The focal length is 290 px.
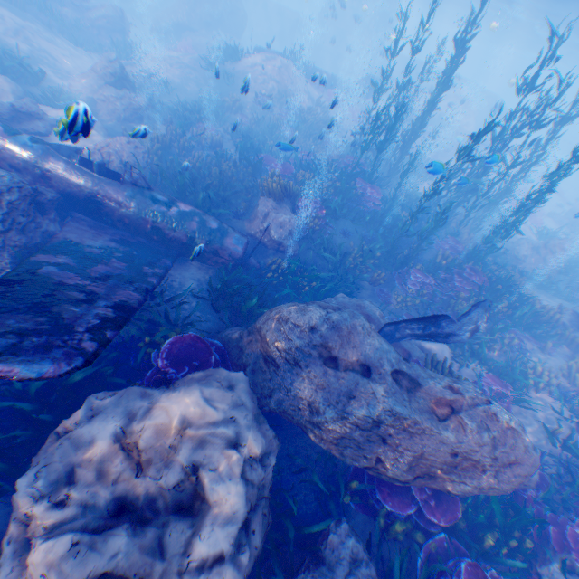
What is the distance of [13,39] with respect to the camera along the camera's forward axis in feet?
43.6

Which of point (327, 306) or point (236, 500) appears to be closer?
point (236, 500)

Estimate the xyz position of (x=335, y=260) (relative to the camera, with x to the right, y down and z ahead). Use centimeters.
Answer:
(175, -113, 1109)

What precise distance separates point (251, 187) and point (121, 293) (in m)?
8.25

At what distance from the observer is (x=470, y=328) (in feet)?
22.1

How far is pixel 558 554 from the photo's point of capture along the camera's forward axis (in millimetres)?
5695

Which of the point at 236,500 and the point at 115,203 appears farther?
the point at 115,203

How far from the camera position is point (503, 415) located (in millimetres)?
5438

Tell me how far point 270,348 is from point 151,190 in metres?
5.75

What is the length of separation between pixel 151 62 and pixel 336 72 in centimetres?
2817

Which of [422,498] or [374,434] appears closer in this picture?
[374,434]

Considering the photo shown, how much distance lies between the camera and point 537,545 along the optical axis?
19.5 feet

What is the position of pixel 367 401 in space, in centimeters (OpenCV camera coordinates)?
(150, 214, 554)

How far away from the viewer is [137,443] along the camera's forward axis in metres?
4.22

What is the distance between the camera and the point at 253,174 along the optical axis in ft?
45.5

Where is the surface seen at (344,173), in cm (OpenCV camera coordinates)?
(265, -563, 1402)

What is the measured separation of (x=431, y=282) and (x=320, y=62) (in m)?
39.2

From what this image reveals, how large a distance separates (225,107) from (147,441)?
19222 millimetres

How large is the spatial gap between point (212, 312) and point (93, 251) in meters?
3.12

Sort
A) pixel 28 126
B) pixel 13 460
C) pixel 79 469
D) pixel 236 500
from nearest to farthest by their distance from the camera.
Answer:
pixel 236 500 → pixel 79 469 → pixel 13 460 → pixel 28 126

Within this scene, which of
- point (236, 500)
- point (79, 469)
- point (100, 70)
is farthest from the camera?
point (100, 70)

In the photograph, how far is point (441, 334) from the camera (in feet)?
22.6

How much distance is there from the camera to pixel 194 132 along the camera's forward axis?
47.3 feet
